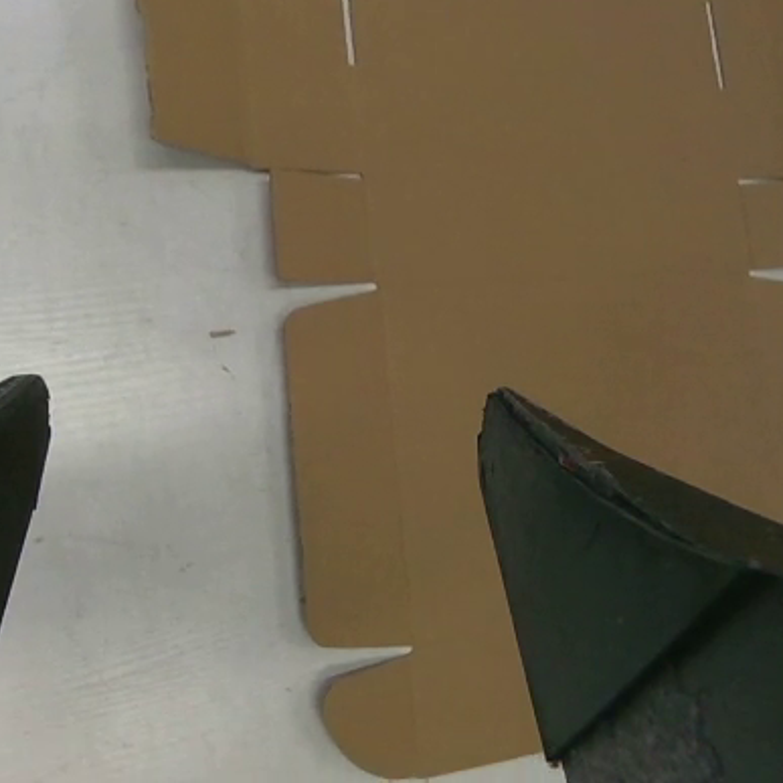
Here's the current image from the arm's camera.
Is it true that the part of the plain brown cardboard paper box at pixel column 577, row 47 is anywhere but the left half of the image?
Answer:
yes
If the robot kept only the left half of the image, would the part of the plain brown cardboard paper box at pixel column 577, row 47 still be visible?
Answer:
no
